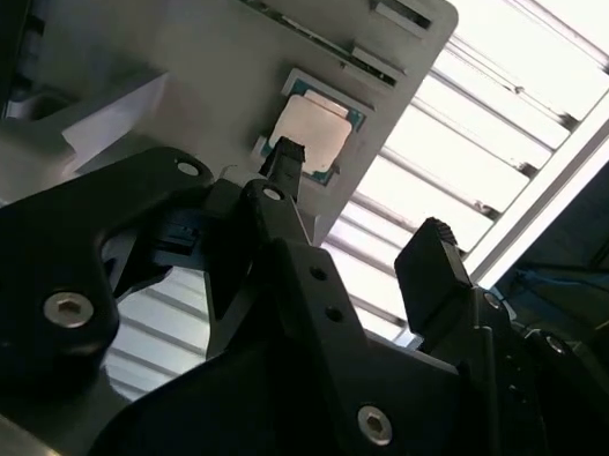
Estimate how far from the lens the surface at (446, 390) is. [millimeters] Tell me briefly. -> The depth of the surface at (446, 390) is 87 millimeters.
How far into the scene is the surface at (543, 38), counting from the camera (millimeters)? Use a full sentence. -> The range from the camera to the surface at (543, 38) is 270 millimeters.
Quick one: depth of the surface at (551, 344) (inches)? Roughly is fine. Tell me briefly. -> The surface at (551, 344) is at a depth of 4 inches.
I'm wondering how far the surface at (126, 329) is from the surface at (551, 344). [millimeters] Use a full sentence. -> In the real scene, the surface at (551, 344) and the surface at (126, 329) are separated by 368 millimeters, point to point.
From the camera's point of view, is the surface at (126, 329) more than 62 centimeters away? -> No.
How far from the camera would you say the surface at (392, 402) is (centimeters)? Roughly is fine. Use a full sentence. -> The estimated depth of the surface at (392, 402) from the camera is 7 centimeters.
